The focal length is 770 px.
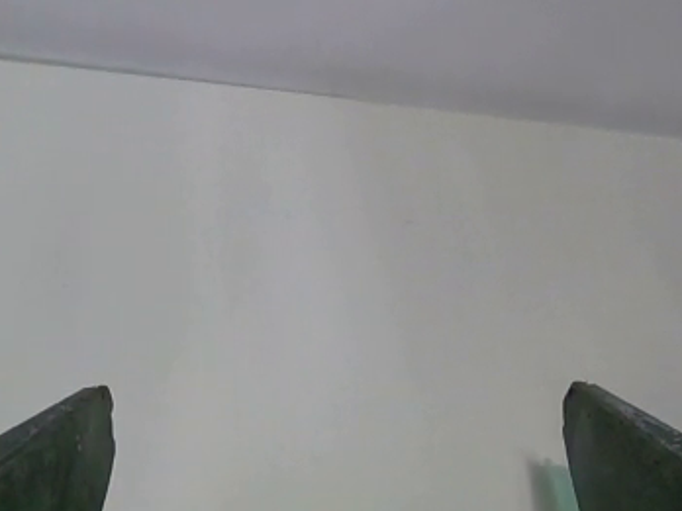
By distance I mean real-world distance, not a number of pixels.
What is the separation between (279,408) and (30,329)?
17.5cm

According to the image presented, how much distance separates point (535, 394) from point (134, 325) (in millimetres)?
292

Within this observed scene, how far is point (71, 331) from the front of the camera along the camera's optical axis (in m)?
0.52

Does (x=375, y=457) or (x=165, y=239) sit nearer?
(x=375, y=457)

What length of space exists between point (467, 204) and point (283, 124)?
0.19 meters

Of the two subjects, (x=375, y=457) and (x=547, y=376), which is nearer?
(x=375, y=457)

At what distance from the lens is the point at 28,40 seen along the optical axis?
727mm

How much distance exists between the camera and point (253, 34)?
2.439 feet

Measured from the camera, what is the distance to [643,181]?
78.4 centimetres

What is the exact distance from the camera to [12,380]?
482mm

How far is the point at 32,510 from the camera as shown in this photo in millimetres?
106

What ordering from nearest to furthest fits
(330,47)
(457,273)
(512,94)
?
(457,273), (330,47), (512,94)

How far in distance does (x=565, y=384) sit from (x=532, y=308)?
0.251 feet

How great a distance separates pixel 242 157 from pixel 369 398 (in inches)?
10.55

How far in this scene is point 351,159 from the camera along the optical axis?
2.343 feet

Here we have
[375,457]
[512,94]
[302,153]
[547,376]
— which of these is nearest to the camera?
[375,457]

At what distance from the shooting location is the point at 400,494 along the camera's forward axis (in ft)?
1.56

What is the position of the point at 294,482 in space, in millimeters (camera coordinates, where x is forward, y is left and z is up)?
(468, 29, -141)

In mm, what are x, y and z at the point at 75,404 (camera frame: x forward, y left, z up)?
(133, 47, -26)

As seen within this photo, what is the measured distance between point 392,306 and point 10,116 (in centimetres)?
36.6

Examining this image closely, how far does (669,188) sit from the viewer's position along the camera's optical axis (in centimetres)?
78.1

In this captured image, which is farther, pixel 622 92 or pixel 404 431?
pixel 622 92

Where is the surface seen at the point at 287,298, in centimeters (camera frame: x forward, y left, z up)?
(57.6, 4.0, -3.3)
